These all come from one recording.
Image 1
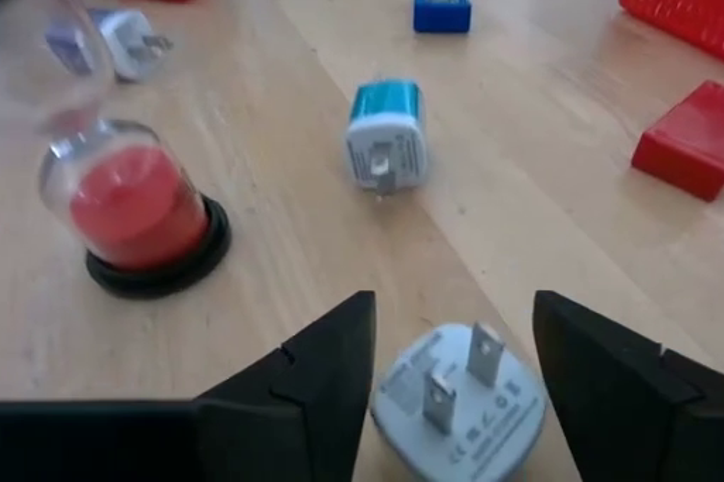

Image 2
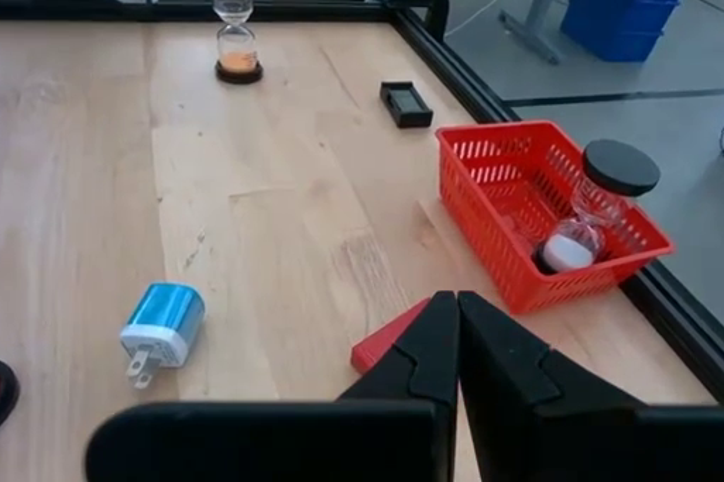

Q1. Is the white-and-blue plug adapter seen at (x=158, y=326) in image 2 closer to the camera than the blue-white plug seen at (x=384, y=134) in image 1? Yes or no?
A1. no

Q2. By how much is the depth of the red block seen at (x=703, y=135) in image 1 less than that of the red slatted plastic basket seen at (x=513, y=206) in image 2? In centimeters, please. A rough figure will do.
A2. 21 centimetres

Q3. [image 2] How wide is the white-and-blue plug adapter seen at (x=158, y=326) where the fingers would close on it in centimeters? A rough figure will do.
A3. 3 centimetres

